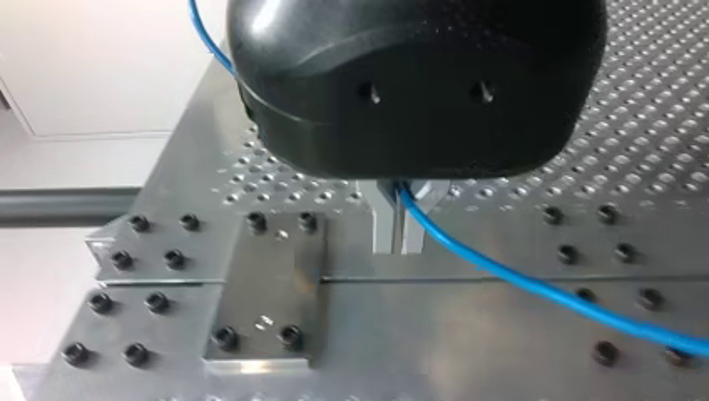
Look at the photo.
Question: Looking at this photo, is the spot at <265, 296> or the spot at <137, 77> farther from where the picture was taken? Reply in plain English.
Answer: In this photo, of the spot at <265, 296> and the spot at <137, 77>, the more distant one is the spot at <137, 77>.

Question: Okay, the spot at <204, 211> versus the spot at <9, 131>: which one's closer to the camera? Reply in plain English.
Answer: In this photo, of the spot at <204, 211> and the spot at <9, 131>, the one closer to the camera is the spot at <204, 211>.

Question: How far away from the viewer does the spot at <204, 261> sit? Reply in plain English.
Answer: The spot at <204, 261> lies at roughly 0.282 meters from the camera.

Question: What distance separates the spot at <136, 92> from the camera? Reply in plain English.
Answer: Seen from the camera, the spot at <136, 92> lies at a depth of 1.525 meters.

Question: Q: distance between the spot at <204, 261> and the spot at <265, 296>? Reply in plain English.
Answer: The Euclidean distance from the spot at <204, 261> to the spot at <265, 296> measures 0.049 meters.

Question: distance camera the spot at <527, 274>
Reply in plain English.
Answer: From the lens, the spot at <527, 274> is about 0.261 meters away.

